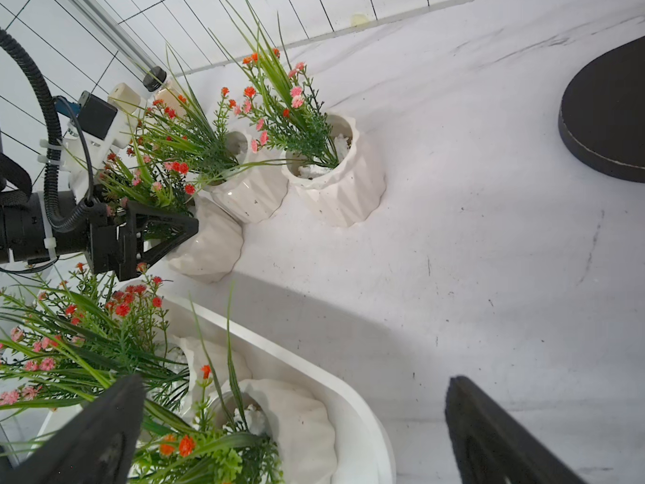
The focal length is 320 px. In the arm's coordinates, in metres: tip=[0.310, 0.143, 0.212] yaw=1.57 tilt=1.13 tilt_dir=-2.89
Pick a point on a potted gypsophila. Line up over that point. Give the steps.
Potted gypsophila: pixel (332, 168)
Going straight down, the gripper lands at: (417, 427)
Offset right in the picture ≈ -0.025 m
Offset up in the picture ≈ 0.192 m
Picture right, in the arm's axes = (cos(yaw), sin(yaw)) = (cos(1.57), sin(1.57)) = (0.001, 1.000)
Picture up, in the arm's axes = (-sin(yaw), cos(yaw)) = (-1.000, 0.001)
Move = offset right × picture right + offset up × picture up = -0.025 × (0.001, 1.000) + 0.192 × (-1.000, 0.001) = (-0.192, -0.025) m
Goal = tip + move = (0.310, 0.143) + (-0.192, -0.025) = (0.118, 0.118) m
Length of the move = √((-0.192)² + (-0.025)²) = 0.194 m
Lined up to begin with (within 0.02 m)? 0.194 ≥ 0.02, so no
